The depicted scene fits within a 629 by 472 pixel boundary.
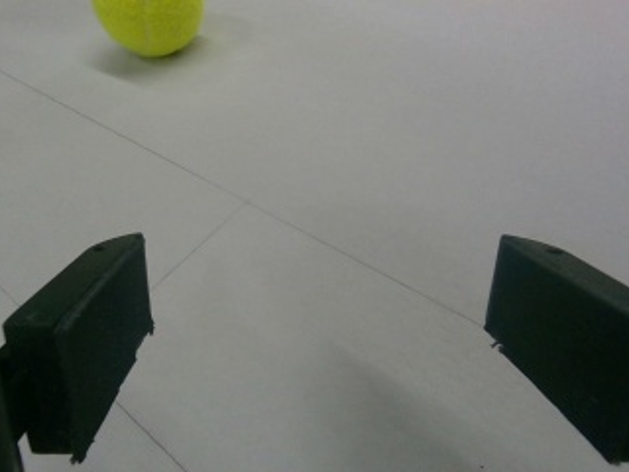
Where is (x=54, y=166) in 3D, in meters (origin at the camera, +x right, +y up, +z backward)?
(-0.133, 0.036, -0.207)

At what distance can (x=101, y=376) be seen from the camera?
73mm

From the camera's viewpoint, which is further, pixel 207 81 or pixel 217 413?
pixel 207 81

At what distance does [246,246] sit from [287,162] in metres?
0.05

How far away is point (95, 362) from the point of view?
7.1 centimetres

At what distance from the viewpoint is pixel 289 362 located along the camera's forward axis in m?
0.14

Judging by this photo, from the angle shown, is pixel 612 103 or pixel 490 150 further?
pixel 612 103

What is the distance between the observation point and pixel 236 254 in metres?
0.17

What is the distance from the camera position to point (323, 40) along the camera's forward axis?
0.28 m

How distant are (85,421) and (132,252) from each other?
33mm

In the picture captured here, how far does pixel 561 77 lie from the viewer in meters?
0.25

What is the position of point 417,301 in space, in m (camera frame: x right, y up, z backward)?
(0.037, -0.024, -0.158)

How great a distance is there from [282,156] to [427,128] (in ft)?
0.25

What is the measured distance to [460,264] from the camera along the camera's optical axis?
168 millimetres

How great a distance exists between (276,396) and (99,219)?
113 millimetres

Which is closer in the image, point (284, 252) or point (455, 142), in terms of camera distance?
point (284, 252)

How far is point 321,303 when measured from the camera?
0.516ft
